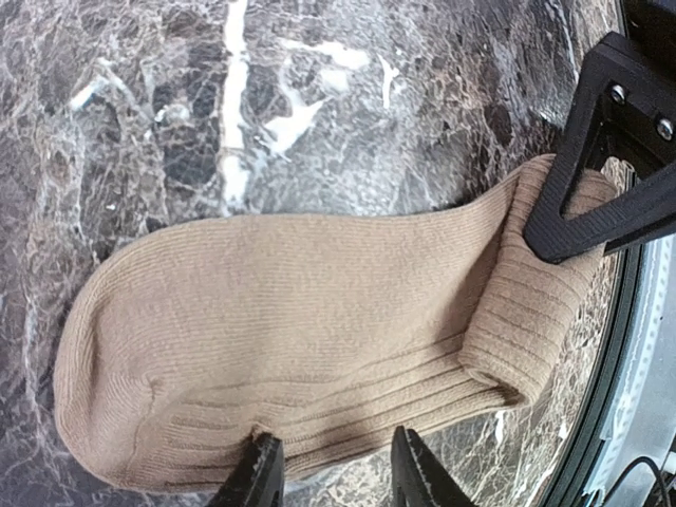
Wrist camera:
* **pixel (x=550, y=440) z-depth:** 15.7 cm
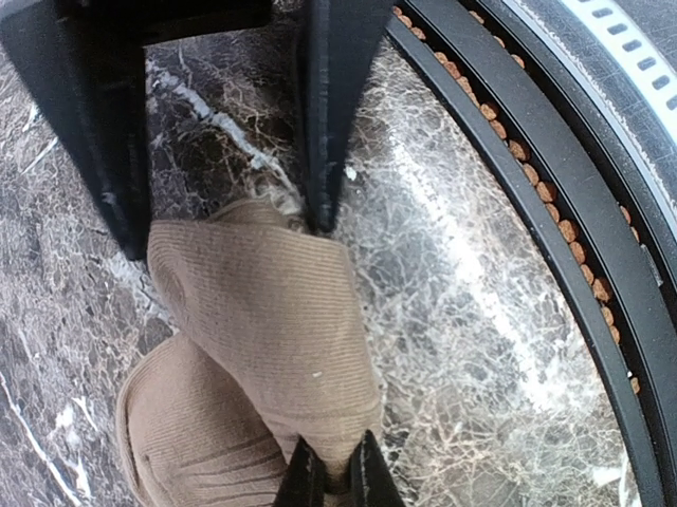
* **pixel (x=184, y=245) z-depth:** 8.2 cm
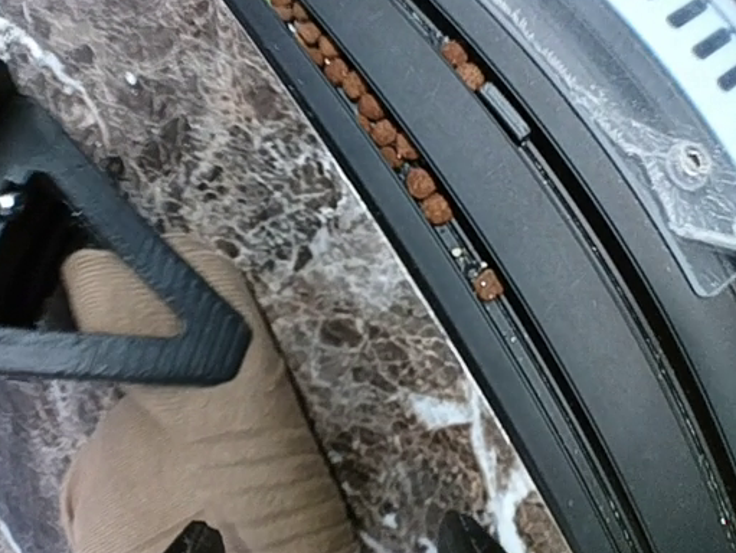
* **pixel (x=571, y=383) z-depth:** 11.3 cm
